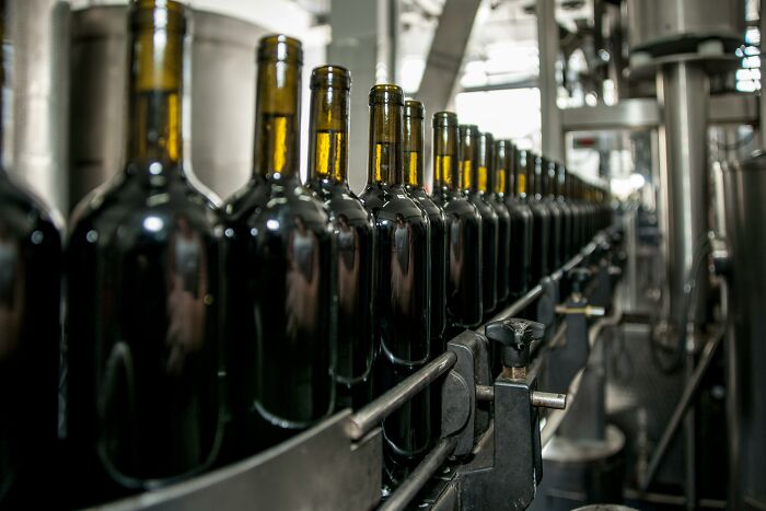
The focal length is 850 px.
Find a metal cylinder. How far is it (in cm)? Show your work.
Position in the image: (683, 183)
Edges: (679, 329), (683, 62)
Size in pixels = √((683 - 679)² + (329 - 62)²) = 267 px
Actual size ≈ 75.7 cm
Distance = focal length · actual size / size in pixels = 850 · 75.7 / 267 = 241.0 cm
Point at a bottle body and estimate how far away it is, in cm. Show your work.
Position in the image: (143, 333)
Edges: (141, 488), (146, 188)
Size in pixels = √((146 - 141)² + (488 - 188)²) = 300 px
Actual size ≈ 16.2 cm
Distance = focal length · actual size / size in pixels = 850 · 16.2 / 300 = 45.9 cm
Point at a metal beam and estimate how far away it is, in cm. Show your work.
Position in the image: (652, 114)
Edges: (563, 118), (757, 107)
Size in pixels = √((757 - 563)² + (118 - 107)²) = 194 px
Actual size ≈ 57.7 cm
Distance = focal length · actual size / size in pixels = 850 · 57.7 / 194 = 252.8 cm
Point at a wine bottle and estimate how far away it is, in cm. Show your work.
Position in the image: (278, 271)
Edges: (278, 35), (278, 442)
Size in pixels = 442 - 35 = 407 px
Actual size ≈ 25.8 cm
Distance = focal length · actual size / size in pixels = 850 · 25.8 / 407 = 53.9 cm
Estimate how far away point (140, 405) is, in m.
0.452
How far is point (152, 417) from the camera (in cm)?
45.5
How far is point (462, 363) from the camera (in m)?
0.735
